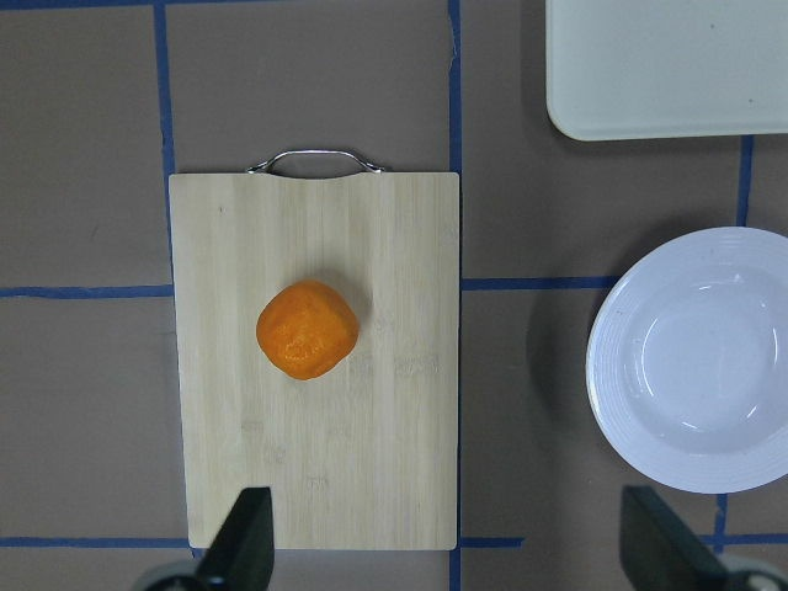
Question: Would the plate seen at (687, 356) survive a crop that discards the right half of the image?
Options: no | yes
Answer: no

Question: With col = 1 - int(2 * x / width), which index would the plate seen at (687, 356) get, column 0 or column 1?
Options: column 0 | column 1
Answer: column 0

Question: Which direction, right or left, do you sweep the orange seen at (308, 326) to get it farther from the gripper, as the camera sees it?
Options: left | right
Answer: left

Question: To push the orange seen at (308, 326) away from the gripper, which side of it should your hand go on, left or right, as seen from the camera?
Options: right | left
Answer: right

